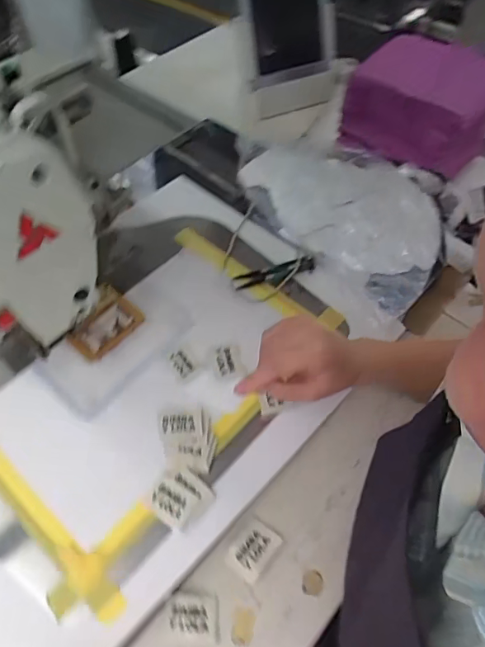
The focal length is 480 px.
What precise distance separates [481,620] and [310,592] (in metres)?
0.242

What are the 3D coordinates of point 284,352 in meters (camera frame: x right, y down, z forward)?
(0.035, 0.025, 0.405)

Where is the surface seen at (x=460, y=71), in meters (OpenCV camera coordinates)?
(0.302, -0.348, 0.658)

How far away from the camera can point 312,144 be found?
0.756m

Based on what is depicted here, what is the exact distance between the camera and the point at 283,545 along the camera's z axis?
17.25 inches

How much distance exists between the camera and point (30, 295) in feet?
1.299

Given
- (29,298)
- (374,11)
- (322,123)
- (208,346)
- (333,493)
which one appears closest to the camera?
(29,298)

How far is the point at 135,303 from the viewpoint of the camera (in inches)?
22.05

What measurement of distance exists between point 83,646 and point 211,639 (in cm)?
10.3

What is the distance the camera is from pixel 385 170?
0.670 metres

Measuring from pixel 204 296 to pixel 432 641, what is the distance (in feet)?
1.332

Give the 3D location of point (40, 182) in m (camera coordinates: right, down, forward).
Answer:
(-0.143, -0.100, 0.337)

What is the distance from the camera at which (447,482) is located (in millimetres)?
286

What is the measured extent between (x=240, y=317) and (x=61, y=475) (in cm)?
26.6

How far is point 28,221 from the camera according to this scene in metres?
0.347

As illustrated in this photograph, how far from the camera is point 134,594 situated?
1.323ft

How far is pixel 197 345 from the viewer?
1.775ft

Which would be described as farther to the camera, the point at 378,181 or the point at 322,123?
the point at 322,123

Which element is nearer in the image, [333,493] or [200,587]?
[200,587]

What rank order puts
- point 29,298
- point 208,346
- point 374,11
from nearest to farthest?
point 29,298 < point 208,346 < point 374,11

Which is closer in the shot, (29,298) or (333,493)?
(29,298)

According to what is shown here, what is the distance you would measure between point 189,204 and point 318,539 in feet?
1.544

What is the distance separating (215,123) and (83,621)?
710mm
